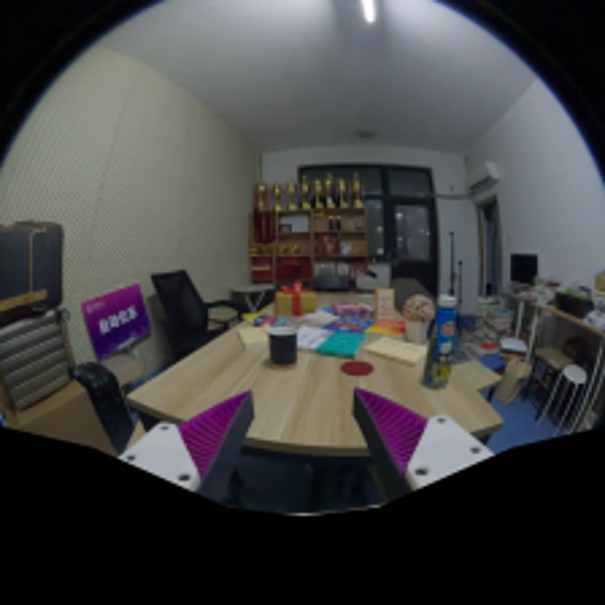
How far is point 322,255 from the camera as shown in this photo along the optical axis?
138.22 inches

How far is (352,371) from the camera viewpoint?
587mm

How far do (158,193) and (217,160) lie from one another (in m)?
1.16

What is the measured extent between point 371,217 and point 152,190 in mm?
3157

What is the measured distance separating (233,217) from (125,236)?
1861 millimetres

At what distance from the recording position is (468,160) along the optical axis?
2.77 meters

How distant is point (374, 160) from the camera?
331.6 centimetres

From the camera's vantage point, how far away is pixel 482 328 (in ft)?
6.52

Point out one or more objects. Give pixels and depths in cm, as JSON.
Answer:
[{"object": "dark cup", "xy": [282, 347], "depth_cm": 61.5}, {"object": "green bottle", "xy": [444, 347], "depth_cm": 44.7}, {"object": "worktop", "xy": [311, 401], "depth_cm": 46.6}]

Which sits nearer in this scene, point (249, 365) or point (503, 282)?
point (249, 365)

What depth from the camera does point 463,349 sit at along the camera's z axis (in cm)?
201.4

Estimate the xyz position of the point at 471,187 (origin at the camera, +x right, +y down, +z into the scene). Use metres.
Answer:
(2.801, -1.900, 2.823)

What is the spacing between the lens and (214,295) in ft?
8.95

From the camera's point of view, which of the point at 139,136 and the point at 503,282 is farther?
the point at 503,282

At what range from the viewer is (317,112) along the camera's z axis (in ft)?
7.59

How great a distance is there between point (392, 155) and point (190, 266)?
11.685 ft

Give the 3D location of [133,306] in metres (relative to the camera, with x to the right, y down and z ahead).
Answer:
(-1.301, 0.041, 1.456)

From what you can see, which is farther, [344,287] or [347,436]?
[344,287]
